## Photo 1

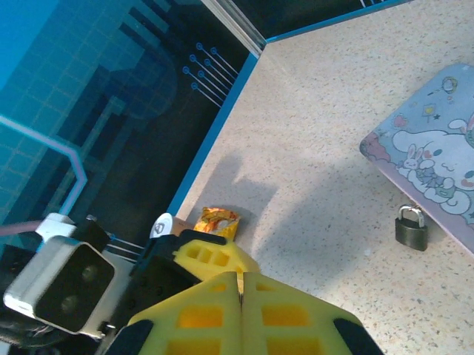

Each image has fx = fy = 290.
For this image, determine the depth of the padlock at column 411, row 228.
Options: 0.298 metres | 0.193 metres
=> 0.298 metres
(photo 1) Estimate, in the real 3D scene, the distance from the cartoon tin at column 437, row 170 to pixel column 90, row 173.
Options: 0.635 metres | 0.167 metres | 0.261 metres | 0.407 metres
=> 0.635 metres
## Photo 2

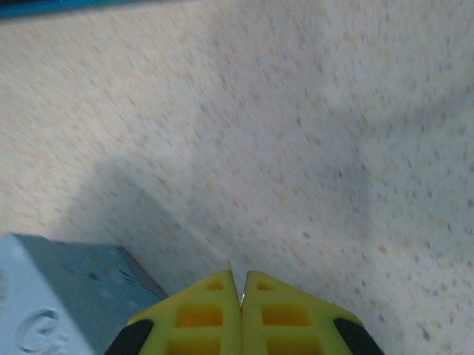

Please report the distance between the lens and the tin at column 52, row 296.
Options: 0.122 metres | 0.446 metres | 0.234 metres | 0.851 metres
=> 0.122 metres
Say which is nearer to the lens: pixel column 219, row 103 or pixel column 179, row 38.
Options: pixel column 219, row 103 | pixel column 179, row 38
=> pixel column 219, row 103
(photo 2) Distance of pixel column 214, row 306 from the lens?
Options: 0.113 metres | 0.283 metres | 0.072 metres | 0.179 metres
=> 0.072 metres
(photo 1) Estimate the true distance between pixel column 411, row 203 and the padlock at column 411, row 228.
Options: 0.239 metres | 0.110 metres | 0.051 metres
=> 0.051 metres
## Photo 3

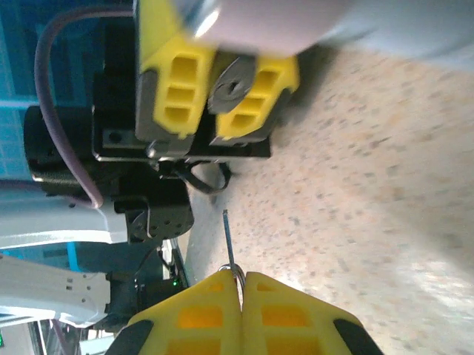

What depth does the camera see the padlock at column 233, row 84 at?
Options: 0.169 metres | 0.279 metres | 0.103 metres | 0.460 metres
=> 0.103 metres
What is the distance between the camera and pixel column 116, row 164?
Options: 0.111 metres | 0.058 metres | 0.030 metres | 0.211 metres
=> 0.211 metres
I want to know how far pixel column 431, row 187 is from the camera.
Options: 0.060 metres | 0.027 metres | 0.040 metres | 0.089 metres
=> 0.089 metres
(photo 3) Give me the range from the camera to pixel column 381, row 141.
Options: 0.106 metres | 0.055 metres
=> 0.106 metres
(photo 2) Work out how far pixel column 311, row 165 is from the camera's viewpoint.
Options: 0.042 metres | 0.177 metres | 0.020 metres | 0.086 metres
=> 0.177 metres
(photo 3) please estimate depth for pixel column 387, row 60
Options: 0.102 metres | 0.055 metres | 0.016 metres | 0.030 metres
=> 0.102 metres
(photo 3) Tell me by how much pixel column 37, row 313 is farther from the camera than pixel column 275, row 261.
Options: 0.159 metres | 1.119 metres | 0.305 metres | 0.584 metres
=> 0.159 metres
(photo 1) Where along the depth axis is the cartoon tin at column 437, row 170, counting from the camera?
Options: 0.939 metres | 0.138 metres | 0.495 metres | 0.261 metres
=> 0.261 metres
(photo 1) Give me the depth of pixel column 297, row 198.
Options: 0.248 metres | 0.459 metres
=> 0.459 metres
